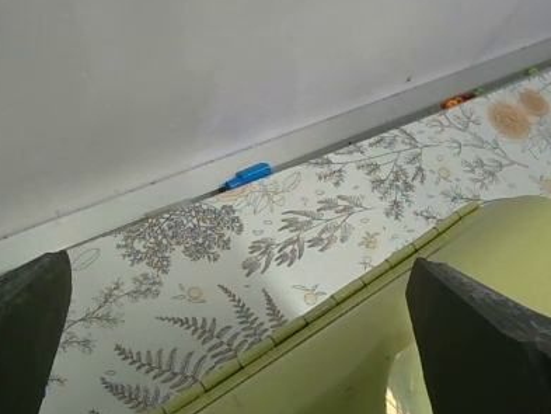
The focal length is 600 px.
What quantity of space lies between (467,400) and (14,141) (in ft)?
0.823

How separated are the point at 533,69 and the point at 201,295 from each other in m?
0.408

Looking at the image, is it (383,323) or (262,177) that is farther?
(262,177)

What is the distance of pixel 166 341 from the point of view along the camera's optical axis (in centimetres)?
34.4

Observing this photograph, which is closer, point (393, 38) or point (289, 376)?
point (289, 376)

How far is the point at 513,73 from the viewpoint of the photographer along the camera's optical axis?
570 millimetres

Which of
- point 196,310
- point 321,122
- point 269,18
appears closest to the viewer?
point 269,18

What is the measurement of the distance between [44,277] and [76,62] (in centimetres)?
17.0

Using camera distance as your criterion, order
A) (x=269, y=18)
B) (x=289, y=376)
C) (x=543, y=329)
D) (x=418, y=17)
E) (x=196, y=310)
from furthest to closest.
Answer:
(x=418, y=17), (x=196, y=310), (x=269, y=18), (x=289, y=376), (x=543, y=329)

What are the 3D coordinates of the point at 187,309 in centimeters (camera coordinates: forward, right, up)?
(35.7, -5.3, -6.1)

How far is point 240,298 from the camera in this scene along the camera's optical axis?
369 mm

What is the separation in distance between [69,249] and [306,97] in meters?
0.191

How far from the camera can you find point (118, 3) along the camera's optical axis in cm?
25.3

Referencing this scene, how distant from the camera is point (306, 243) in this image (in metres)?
0.401

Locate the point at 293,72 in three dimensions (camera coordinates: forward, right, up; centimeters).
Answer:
(38.6, 1.1, 8.6)

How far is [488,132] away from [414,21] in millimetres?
131

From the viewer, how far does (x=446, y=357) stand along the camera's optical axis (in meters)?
0.127

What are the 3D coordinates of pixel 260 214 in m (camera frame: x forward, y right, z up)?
(0.403, -0.011, -0.005)

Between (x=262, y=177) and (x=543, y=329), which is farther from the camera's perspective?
(x=262, y=177)

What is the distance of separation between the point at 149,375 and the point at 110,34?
183 mm

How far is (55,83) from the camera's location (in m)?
0.272

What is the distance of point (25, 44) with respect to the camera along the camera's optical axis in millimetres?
244

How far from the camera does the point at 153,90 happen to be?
1.050 ft
